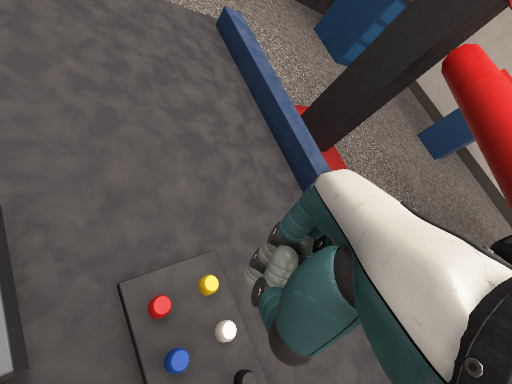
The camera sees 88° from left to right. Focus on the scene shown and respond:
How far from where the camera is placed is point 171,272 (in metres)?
0.360

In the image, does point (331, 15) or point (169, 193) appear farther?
point (331, 15)

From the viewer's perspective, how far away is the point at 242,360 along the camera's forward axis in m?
0.355

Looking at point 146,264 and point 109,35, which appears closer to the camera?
point 146,264

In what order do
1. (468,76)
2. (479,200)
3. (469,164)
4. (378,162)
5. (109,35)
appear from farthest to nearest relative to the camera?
(469,164)
(479,200)
(378,162)
(468,76)
(109,35)

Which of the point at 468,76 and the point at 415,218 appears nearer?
the point at 415,218

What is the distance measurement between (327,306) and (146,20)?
2.405 ft

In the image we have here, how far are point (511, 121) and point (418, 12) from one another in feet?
2.610

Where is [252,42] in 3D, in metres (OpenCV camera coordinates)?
(-0.009, -0.405, 0.716)

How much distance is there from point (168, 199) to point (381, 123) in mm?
3921

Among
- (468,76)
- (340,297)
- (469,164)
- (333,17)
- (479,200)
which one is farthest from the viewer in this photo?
(469,164)

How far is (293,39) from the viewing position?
3.408 metres

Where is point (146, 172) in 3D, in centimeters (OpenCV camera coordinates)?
(-17.7, -3.2, 42.8)

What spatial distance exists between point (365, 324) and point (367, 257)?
0.020 metres

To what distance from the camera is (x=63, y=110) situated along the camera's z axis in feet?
1.318

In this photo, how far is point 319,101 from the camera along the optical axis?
1.820 metres

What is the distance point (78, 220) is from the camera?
34.3 cm

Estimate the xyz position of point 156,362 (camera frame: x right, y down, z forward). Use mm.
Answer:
(-114, 195, 303)

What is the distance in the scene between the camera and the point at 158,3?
26.36 inches

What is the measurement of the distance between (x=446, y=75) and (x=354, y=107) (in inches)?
18.67

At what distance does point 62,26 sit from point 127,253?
43.4 cm

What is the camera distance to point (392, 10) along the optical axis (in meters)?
3.342

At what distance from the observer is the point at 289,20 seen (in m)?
3.666
